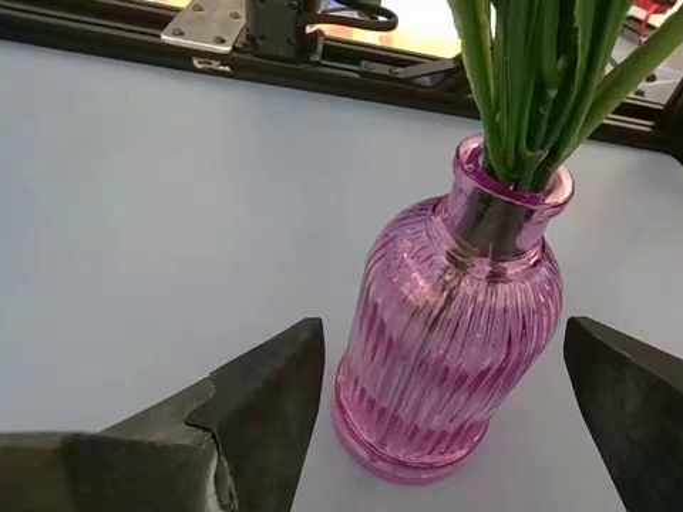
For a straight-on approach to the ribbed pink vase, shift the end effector 0.4 cm to the right and 0.5 cm up.
